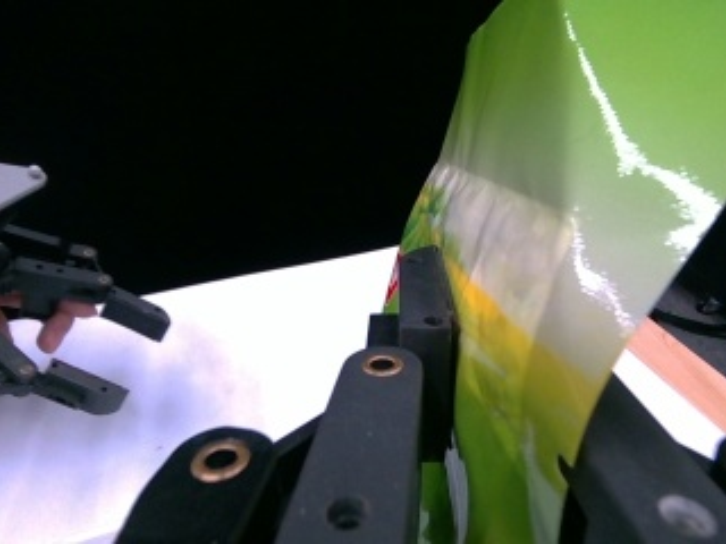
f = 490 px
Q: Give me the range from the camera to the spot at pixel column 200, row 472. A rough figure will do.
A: 6 centimetres
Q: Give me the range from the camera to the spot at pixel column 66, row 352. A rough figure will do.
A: 40 centimetres
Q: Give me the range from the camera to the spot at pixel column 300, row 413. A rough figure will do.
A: 34 centimetres
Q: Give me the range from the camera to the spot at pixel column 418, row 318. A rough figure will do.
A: 8 centimetres
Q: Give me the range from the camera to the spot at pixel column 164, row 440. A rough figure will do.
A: 33 centimetres
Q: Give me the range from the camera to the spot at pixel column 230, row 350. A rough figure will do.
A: 40 centimetres
